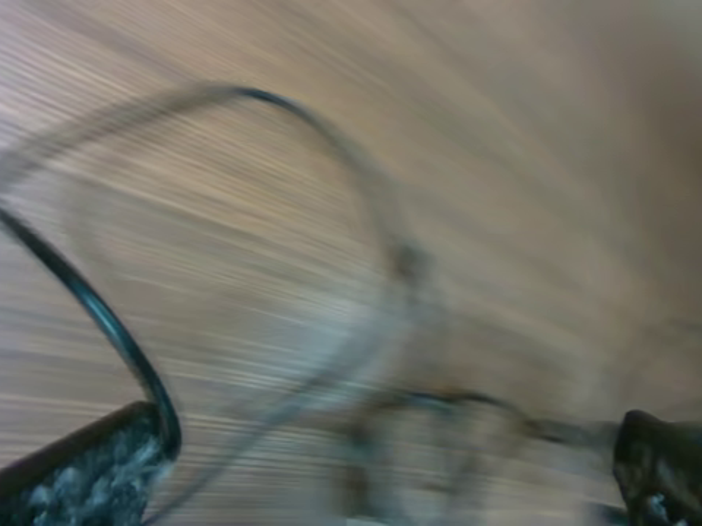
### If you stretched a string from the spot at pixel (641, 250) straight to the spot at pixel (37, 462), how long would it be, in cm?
I get 47.8 centimetres.

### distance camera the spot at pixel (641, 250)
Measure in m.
I'd say 0.424 metres.

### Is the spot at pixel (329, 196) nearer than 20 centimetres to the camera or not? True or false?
False

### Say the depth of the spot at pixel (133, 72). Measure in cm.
About 19.6 centimetres.

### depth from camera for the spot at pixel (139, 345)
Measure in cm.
It's 19.0 centimetres away.

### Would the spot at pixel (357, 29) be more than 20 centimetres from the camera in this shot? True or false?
True

